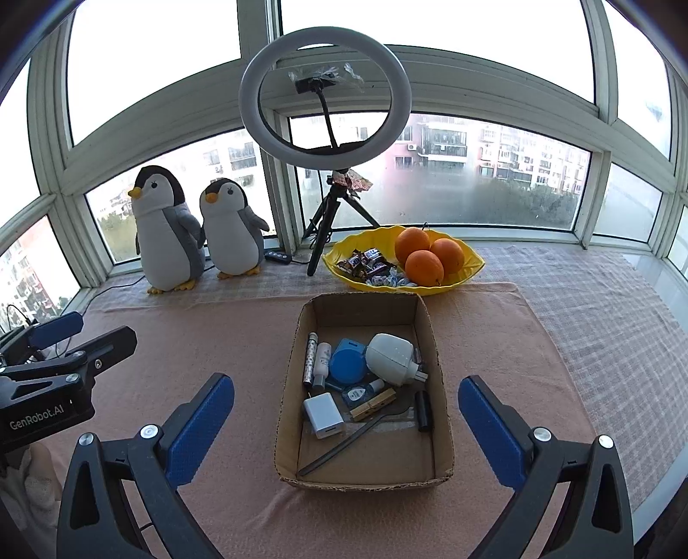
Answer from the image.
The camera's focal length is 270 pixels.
The spot at column 318, row 310 and the spot at column 211, row 308: which one is nearer to the camera?
A) the spot at column 318, row 310
B) the spot at column 211, row 308
A) the spot at column 318, row 310
Checking: how far is the spot at column 268, row 219 from my camera right now?
A) 92 centimeters
B) 141 centimeters
C) 60 centimeters
C) 60 centimeters
Need depth of the spot at column 225, row 426 from the camera.
A) 129 centimeters
B) 29 centimeters
C) 62 centimeters
D) 270 centimeters
B) 29 centimeters
Need depth of the spot at column 219, row 187 from the camera.
A) 13 centimeters
B) 19 centimeters
C) 45 centimeters
D) 29 centimeters
C) 45 centimeters
Looking at this photo, what's the depth of the spot at column 182, row 230?
A) 35 centimeters
B) 50 centimeters
B) 50 centimeters
